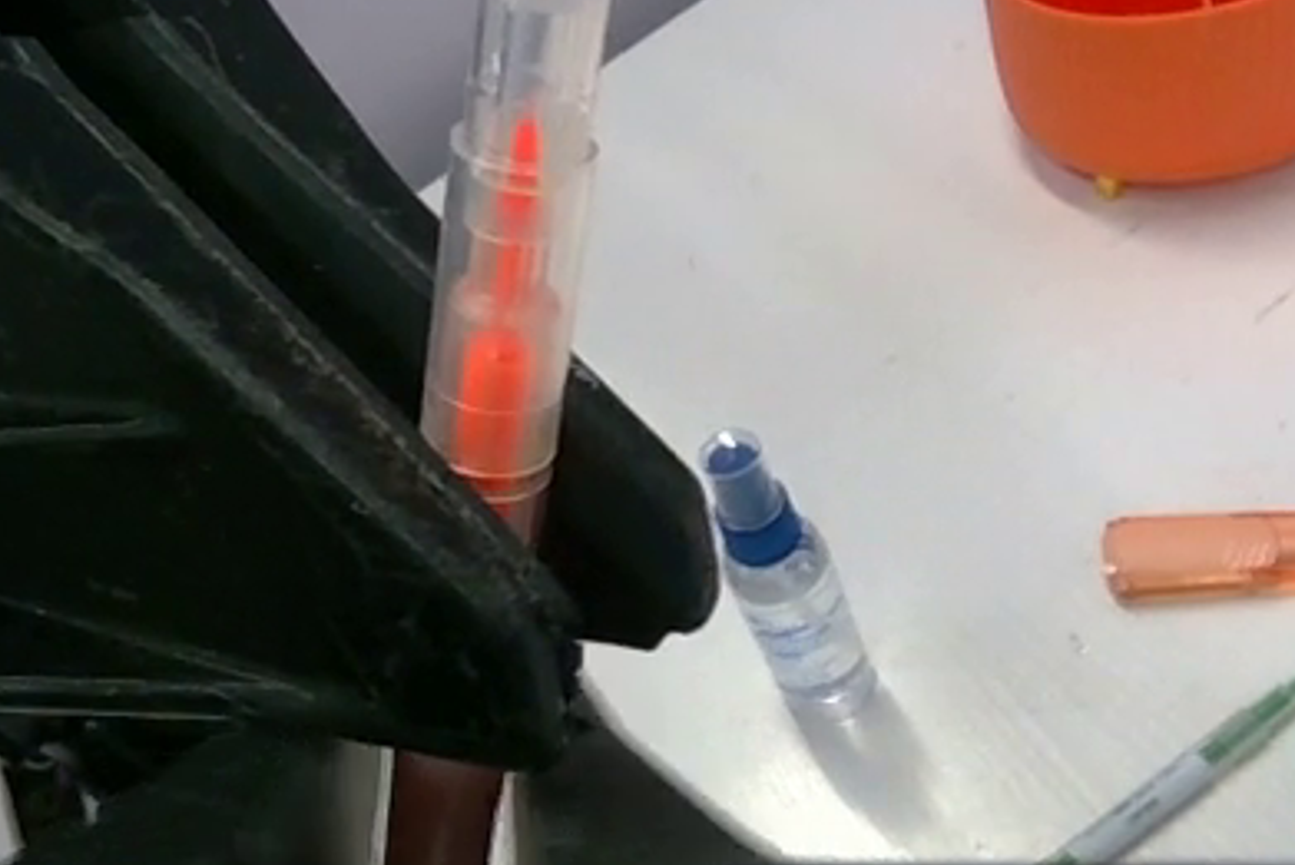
**Question:** What's the as-the-crow-flies distance from the green pen located at x=1270, y=714 to the blue-capped bottle located at x=776, y=565 (meters)?
**Answer:** around 0.152 metres

**Question:** How about the blue-capped bottle, does it exceed 0.047 metres across?
**Answer:** no

